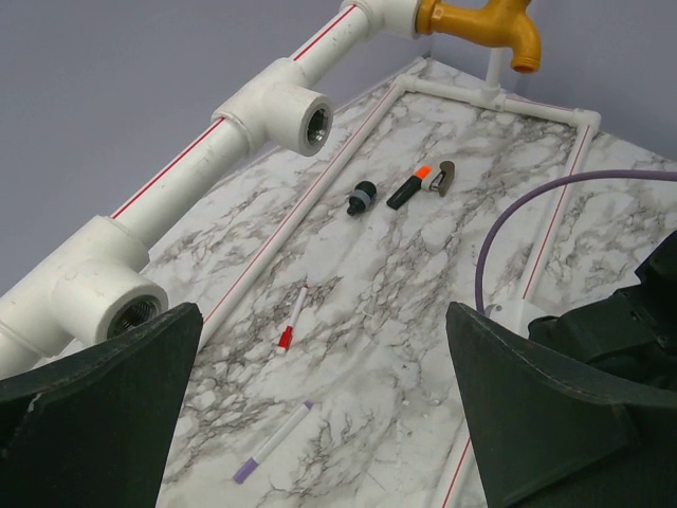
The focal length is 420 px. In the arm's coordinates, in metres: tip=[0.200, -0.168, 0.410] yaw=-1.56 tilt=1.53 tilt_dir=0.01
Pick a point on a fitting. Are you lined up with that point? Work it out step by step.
Fitting: pixel (276, 108)
Going straight down, the gripper lands at: (377, 492)
Offset right in the picture ≈ -0.031 m
Offset up in the picture ≈ 0.142 m
Picture right, in the arm's axes = (cos(yaw), sin(yaw)) = (cos(-1.56), sin(-1.56)) = (0.011, -1.000)
Picture up, in the arm's axes = (-sin(yaw), cos(yaw)) = (1.000, 0.011)
Move = offset right × picture right + offset up × picture up = -0.031 × (0.011, -1.000) + 0.142 × (1.000, 0.011) = (0.142, 0.033) m
New position = tip + move = (0.200, -0.168) + (0.142, 0.033) = (0.342, -0.135) m
Distance to move = √(0.142² + 0.033²) = 0.146 m
Lined up (within 0.02 m)? 0.146 ≥ 0.02, so no
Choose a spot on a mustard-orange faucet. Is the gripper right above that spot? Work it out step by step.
Mustard-orange faucet: pixel (497, 25)
Going straight down, the gripper lands at: (377, 492)
Offset right in the picture ≈ 0.119 m
Offset up in the picture ≈ 0.234 m
Picture right, in the arm's axes = (cos(yaw), sin(yaw)) = (cos(-1.56), sin(-1.56)) = (0.011, -1.000)
Picture up, in the arm's axes = (-sin(yaw), cos(yaw)) = (1.000, 0.011)
Move = offset right × picture right + offset up × picture up = 0.119 × (0.011, -1.000) + 0.234 × (1.000, 0.011) = (0.235, -0.116) m
New position = tip + move = (0.200, -0.168) + (0.235, -0.116) = (0.435, -0.284) m
Distance to move = √(0.235² + (-0.116)²) = 0.262 m
Lined up (within 0.02 m)? 0.262 ≥ 0.02, so no
